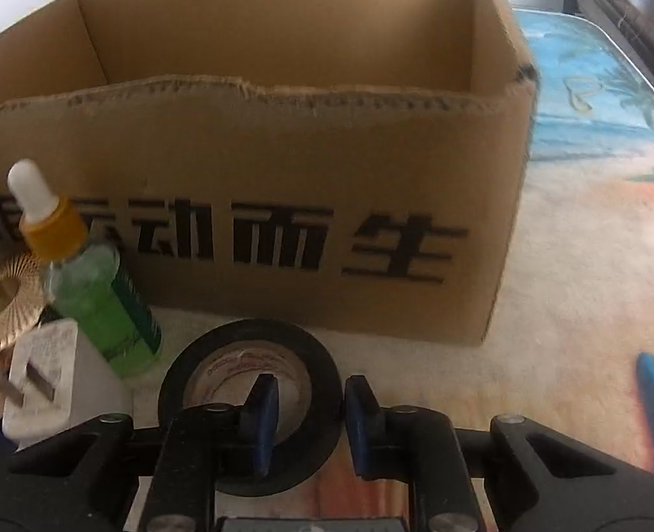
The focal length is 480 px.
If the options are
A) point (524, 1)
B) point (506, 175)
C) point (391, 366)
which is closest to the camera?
point (506, 175)

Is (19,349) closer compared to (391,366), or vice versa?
(19,349)

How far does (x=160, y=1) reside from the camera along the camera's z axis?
0.30m

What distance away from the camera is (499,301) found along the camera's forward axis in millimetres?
192

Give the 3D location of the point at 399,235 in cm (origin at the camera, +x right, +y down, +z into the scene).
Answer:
(2.1, -0.9, 13.9)

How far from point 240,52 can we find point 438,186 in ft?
0.84

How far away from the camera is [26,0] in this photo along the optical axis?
2.662 ft

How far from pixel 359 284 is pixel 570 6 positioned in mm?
1314

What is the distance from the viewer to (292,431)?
0.13 metres

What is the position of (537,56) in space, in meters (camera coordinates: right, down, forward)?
(0.179, -0.177, 0.357)

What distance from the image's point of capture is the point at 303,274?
0.537ft

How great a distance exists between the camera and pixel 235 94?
0.370 ft

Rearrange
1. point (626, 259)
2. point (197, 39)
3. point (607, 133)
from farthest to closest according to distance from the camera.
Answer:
1. point (197, 39)
2. point (607, 133)
3. point (626, 259)

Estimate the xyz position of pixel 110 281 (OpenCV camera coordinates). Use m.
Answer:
(-0.074, 0.005, 0.155)

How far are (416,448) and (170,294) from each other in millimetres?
141

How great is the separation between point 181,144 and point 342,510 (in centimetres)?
12.0

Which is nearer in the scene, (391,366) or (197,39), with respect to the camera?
(391,366)

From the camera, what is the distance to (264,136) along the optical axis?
0.399 ft

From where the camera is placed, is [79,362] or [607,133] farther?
[607,133]

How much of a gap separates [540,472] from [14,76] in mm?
354

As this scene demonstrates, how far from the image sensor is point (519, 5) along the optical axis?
162.1 centimetres

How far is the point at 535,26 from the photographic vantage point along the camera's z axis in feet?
1.35

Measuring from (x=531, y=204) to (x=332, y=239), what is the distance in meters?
0.14
